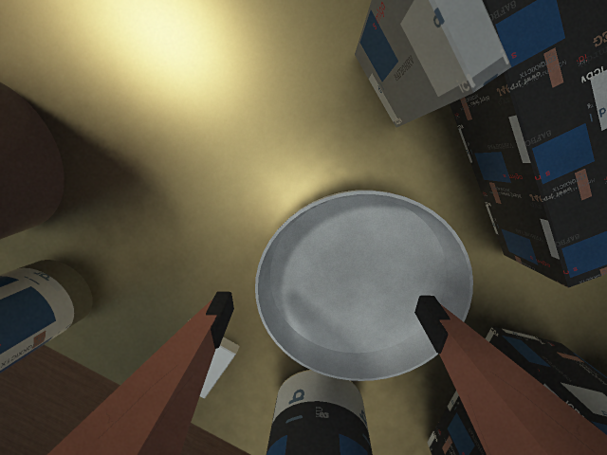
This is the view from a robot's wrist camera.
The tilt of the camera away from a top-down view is 16 degrees.
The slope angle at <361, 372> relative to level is 86 degrees.
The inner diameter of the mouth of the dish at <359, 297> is 130mm.
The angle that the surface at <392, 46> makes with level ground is 90 degrees.
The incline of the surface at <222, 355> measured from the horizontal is 0 degrees.
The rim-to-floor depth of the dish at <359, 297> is 19mm.
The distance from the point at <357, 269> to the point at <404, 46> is 122mm.
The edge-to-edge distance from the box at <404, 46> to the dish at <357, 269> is 37mm.
